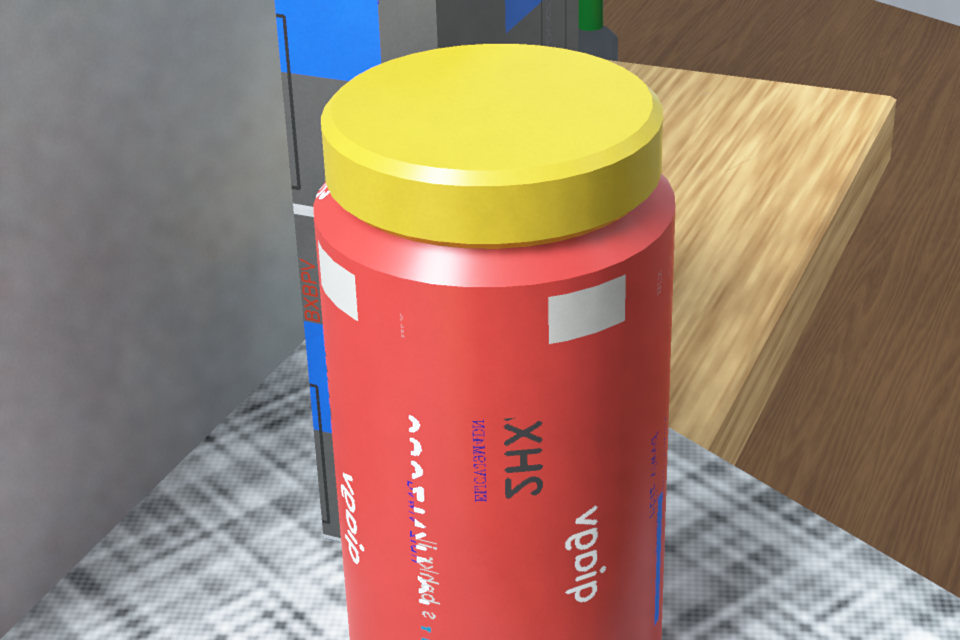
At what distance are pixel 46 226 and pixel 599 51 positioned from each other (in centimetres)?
141.6

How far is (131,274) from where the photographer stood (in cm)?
42.9

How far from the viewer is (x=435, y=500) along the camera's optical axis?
0.324 m

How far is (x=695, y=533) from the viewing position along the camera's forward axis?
0.434 meters

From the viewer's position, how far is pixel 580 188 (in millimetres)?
296

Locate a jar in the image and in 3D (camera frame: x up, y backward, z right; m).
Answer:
[498, 344], at (-0.004, -0.304, 0.003)

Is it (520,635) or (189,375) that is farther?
(189,375)

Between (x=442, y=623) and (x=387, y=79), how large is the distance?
0.106 meters

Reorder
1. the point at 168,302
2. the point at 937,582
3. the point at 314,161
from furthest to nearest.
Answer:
the point at 937,582 > the point at 168,302 > the point at 314,161

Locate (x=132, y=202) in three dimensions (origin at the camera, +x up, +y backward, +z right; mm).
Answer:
(29, -423, -85)

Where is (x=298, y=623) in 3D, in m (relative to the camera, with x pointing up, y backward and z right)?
(-0.072, -0.408, -0.043)

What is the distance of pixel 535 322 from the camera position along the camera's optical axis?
0.303m

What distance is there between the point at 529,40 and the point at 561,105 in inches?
3.60

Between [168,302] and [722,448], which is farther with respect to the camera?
[722,448]

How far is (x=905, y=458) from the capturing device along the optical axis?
192.6 cm

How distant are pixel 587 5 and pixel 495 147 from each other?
1.540 meters

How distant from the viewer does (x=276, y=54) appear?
1.557 ft

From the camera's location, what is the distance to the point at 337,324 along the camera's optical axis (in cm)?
32.2
